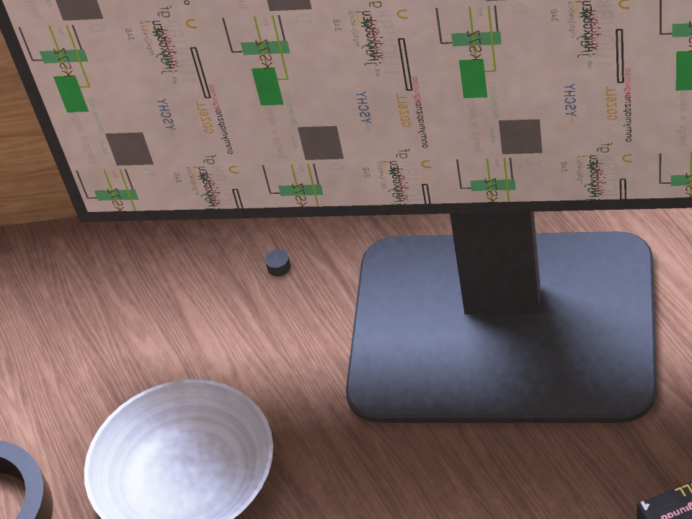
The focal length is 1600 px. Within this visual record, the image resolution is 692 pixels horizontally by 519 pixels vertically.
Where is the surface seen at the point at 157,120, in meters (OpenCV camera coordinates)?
(-0.122, -0.090, 1.035)

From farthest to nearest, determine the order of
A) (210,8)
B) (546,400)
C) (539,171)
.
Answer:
(546,400)
(539,171)
(210,8)

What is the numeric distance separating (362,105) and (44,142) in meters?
0.345

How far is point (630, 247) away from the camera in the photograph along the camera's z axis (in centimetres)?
119.5

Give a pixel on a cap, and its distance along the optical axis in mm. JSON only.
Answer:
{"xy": [277, 262], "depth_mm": 1235}

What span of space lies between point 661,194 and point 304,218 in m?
0.334

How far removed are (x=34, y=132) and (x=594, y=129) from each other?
464 millimetres

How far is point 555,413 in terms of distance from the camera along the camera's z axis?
110.9 centimetres

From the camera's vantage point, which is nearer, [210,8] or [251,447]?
[210,8]

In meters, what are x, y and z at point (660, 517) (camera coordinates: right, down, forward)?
(0.200, 0.164, 1.015)

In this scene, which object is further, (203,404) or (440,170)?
(203,404)

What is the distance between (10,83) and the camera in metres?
1.201

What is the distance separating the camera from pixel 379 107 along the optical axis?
3.301 ft

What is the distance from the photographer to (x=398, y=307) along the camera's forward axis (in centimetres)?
119.0

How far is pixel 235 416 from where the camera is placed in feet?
3.753

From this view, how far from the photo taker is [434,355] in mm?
1157

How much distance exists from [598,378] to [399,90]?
270 millimetres

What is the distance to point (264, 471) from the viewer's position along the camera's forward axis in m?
1.096
